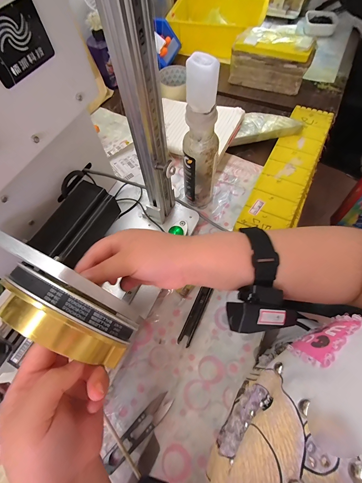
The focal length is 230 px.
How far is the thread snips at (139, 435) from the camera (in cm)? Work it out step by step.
Edges: (169, 397), (105, 468)
True span ≈ 11.9 cm
Span in pixels = √((169 - 105)² + (468 - 397)²) = 96 px
Distance = focal length × true span / span in pixels = 230 × 11.9 / 96 = 28.5 cm
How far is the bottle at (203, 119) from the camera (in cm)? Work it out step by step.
Edges: (201, 52), (199, 207)
True span ≈ 21.7 cm
Span in pixels = √((201 - 199)² + (207 - 52)²) = 155 px
Distance = focal length × true span / span in pixels = 230 × 21.7 / 155 = 32.2 cm
